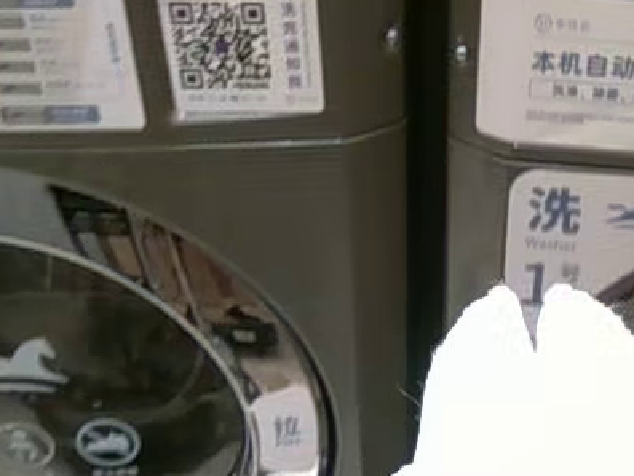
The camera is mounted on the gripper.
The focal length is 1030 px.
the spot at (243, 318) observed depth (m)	0.829
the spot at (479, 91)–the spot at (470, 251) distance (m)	0.131
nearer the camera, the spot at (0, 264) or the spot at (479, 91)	spot at (479, 91)
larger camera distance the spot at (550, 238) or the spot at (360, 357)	spot at (360, 357)
